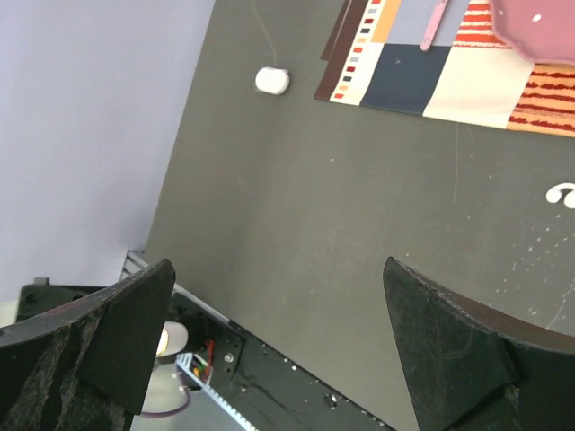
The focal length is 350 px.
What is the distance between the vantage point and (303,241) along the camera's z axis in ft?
1.666

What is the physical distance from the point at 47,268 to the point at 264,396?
0.500 meters

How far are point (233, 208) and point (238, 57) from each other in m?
0.293

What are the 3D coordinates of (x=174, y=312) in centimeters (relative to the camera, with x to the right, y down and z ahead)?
(-20.0, 16.8, 62.4)

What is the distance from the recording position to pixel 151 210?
809 mm

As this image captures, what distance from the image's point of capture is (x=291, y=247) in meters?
0.519

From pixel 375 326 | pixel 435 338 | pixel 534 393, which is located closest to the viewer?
pixel 534 393

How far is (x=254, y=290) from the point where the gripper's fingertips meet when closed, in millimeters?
416

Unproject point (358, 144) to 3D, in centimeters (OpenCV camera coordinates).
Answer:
(9.5, -10.0, 47.5)

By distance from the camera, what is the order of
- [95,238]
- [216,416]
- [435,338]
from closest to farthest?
[435,338] < [216,416] < [95,238]

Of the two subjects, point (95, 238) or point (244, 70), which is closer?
point (244, 70)

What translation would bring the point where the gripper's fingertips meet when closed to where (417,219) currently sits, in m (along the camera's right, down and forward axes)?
(0.156, -0.019, 0.263)

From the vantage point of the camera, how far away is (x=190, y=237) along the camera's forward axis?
669 mm

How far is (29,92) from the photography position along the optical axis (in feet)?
1.934

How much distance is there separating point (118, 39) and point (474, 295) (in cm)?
73.4

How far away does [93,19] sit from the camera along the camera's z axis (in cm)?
62.9

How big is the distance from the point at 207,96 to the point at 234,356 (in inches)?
19.28

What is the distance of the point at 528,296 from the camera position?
0.335 metres

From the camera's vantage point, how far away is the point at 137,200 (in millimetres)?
778

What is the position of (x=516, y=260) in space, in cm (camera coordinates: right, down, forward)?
(22.7, 4.2, 34.6)

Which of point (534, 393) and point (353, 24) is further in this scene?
point (353, 24)

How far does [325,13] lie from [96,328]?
58.3 cm

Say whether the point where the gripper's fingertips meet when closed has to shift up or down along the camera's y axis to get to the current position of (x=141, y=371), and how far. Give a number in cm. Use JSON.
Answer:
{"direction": "down", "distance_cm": 3.0}

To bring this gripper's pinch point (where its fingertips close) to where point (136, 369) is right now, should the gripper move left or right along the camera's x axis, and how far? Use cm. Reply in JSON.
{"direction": "left", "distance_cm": 4.4}

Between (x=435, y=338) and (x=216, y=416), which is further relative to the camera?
(x=216, y=416)

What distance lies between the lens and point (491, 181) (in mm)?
369

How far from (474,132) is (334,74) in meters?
0.221
